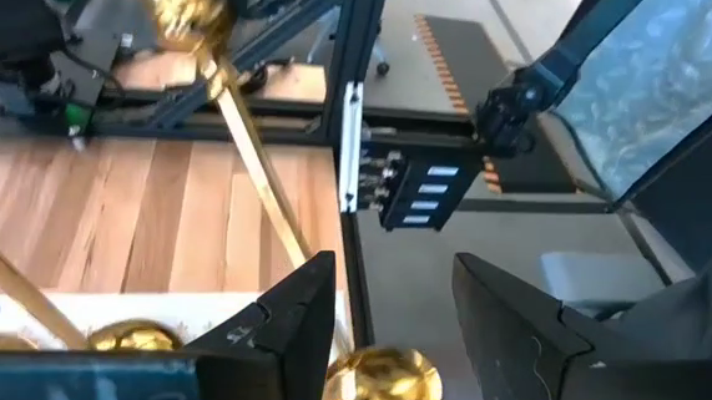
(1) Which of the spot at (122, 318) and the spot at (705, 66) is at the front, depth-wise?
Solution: The nearer one is the spot at (122, 318).
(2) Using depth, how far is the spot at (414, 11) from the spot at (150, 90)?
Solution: Roughly 2.25 m.
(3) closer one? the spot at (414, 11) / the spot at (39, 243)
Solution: The spot at (39, 243) is the nearer one.
